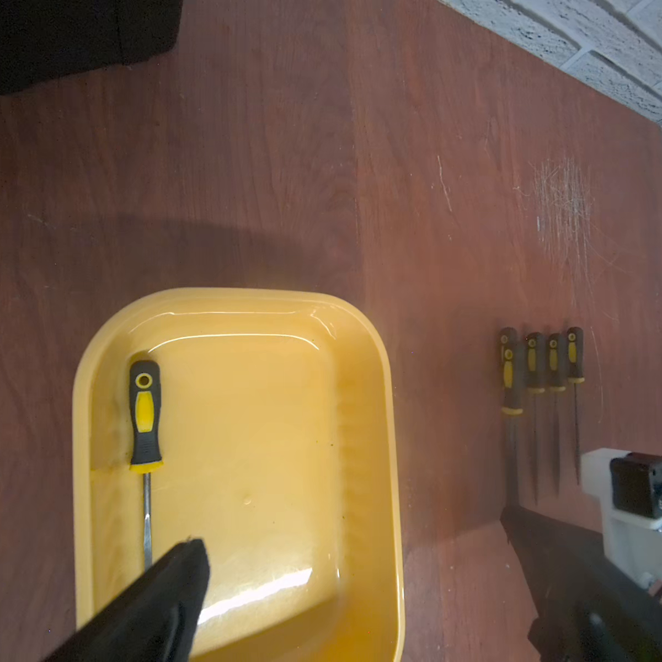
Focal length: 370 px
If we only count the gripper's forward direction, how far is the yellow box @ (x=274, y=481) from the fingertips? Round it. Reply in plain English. Along where the gripper points, the separation between its tips and the yellow box is 13 centimetres.
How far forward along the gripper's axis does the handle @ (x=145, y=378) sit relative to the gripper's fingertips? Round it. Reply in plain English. Counting only the direction the gripper points, the handle @ (x=145, y=378) is ahead of the jaw tips by 13 centimetres.
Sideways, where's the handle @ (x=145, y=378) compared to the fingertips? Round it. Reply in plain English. The lateral move that lines the hand up with the handle @ (x=145, y=378) is 14 centimetres left.
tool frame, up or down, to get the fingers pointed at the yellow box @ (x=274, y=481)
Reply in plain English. In the gripper's frame, the vertical direction toward the yellow box @ (x=274, y=481) is down.
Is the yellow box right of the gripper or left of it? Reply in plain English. Measured against the claw, the yellow box lies left.
